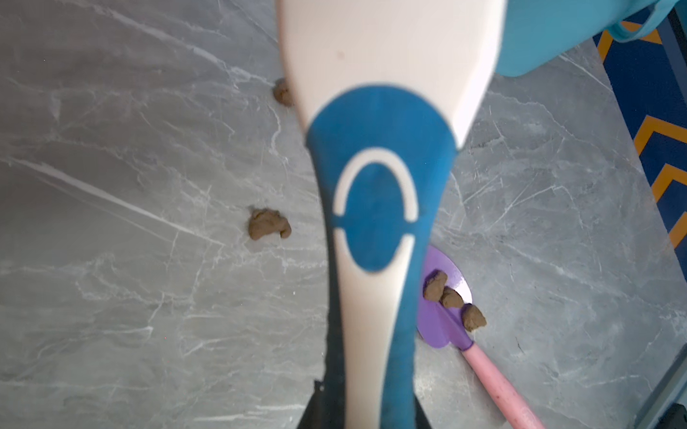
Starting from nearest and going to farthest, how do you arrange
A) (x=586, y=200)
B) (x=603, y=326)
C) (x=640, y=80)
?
1. (x=603, y=326)
2. (x=586, y=200)
3. (x=640, y=80)

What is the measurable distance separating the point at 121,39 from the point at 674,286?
0.746 m

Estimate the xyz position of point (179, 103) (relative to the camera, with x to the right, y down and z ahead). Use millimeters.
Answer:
(-125, -80, 263)

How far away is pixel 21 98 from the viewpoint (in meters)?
0.230

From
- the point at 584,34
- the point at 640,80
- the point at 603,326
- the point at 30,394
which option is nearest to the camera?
the point at 30,394

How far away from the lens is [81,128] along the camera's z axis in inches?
9.38

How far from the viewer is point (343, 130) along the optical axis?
0.053 meters

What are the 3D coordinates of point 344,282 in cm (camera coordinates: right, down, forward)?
(0.0, 1.1, 5.7)

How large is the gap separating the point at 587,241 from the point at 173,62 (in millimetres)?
500

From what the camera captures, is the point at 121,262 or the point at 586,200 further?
the point at 586,200

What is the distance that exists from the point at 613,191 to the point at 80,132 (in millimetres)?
610

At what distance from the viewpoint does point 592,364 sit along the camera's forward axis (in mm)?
374

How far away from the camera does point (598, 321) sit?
0.390m

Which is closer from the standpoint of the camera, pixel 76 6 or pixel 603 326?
pixel 76 6

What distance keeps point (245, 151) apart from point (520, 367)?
34.5cm

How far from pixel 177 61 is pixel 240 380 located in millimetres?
235

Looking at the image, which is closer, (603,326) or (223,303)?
(223,303)

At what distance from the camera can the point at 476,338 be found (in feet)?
1.054

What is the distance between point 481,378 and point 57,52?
0.419 meters

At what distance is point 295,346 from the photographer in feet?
0.852

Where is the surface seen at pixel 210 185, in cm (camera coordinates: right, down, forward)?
(-10.1, -2.1, 26.0)

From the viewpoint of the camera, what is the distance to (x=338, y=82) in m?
0.051

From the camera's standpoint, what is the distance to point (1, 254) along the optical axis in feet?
0.695
